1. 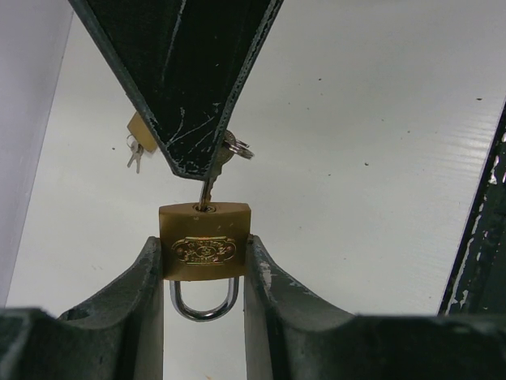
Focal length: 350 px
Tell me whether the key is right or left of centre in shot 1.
left

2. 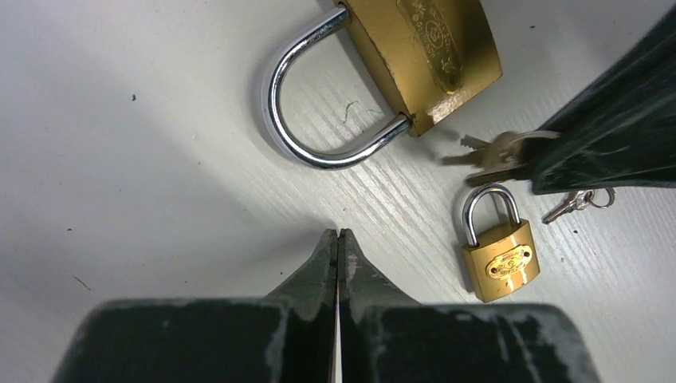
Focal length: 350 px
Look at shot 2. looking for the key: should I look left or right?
right

